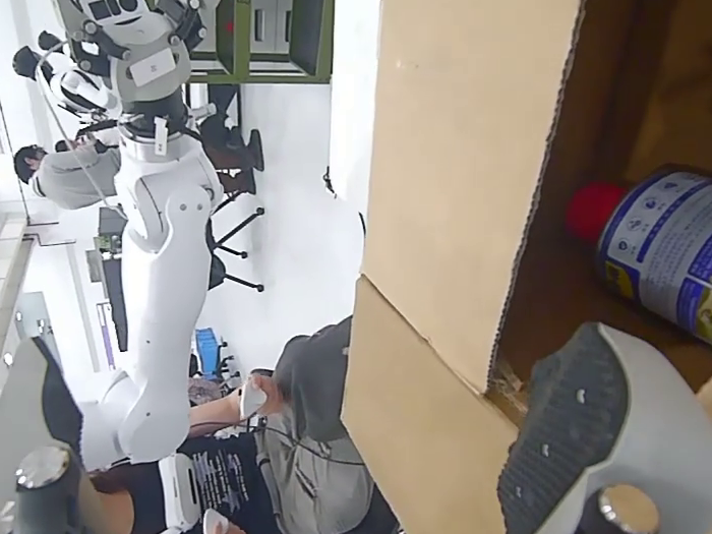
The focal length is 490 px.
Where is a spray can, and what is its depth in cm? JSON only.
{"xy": [685, 243], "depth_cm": 19.4}
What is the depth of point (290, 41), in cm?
188.4
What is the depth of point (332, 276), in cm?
228.1
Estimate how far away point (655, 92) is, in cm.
25.0
